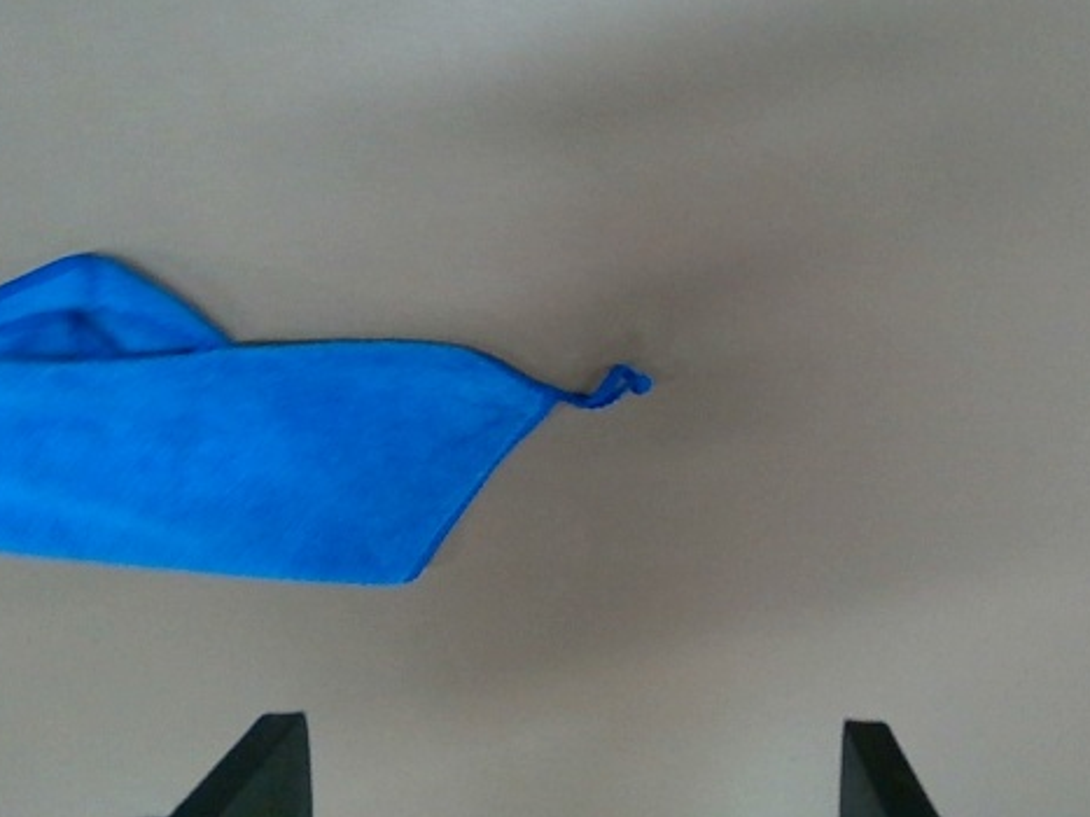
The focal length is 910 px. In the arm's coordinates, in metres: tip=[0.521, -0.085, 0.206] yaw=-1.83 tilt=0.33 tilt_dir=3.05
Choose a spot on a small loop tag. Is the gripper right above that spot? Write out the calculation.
Small loop tag: pixel (617, 386)
Where the gripper would land: (578, 333)
Gap right in the picture ≈ 0.014 m
Gap up in the picture ≈ -0.022 m
Picture right, in the arm's axes = (cos(yaw), sin(yaw)) = (cos(-1.83), sin(-1.83)) = (-0.256, -0.967)
Picture up, in the arm's axes = (-sin(yaw), cos(yaw)) = (0.967, -0.256)
Move = gap right · picture right + gap up · picture up = 0.014 · (-0.256, -0.967) + (-0.022) · (0.967, -0.256) = (-0.025, -0.008) m
Goal = tip + move = (0.521, -0.085) + (-0.025, -0.008) = (0.496, -0.093) m
Length of the move = √((-0.025)² + (-0.008)²) = 0.026 m
Lined up (within 0.02 m)? 0.026 ≥ 0.02, so no
